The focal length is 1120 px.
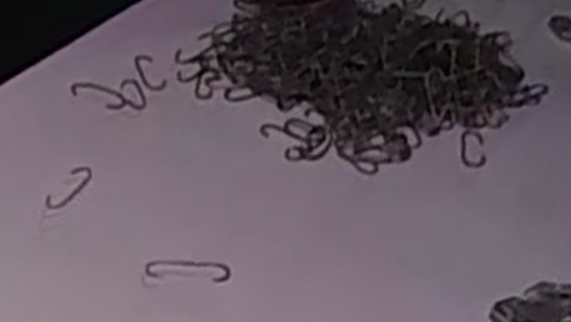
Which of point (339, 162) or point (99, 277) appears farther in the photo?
point (339, 162)

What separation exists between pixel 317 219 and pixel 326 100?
0.128 metres

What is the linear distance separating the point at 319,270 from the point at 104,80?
8.91 inches

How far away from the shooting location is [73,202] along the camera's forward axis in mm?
645

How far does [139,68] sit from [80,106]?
0.193 feet

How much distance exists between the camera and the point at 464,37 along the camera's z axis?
0.777 metres

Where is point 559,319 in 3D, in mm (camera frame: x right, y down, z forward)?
(142, 82, 590)

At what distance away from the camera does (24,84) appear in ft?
2.397

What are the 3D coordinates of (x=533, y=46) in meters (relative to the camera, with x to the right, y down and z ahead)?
(0.175, -0.081, 0.813)

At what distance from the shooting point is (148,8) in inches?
33.07

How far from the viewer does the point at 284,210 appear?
64.4 cm

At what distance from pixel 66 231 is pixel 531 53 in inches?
14.37

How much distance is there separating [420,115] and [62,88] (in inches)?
9.27

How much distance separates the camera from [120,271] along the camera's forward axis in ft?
1.965

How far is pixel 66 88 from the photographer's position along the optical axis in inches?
28.96

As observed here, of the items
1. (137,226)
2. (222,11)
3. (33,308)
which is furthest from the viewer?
(222,11)

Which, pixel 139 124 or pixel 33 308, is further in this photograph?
pixel 139 124

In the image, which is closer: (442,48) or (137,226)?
(137,226)

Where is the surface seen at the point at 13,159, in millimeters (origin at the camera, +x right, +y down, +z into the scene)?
(-165, -1, 671)

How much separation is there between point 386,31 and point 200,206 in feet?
0.750

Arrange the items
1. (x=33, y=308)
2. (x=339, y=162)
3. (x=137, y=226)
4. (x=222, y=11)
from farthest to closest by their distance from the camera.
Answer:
1. (x=222, y=11)
2. (x=339, y=162)
3. (x=137, y=226)
4. (x=33, y=308)

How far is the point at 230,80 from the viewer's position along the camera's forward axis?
76.0 cm

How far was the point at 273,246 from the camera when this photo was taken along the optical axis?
0.620 m
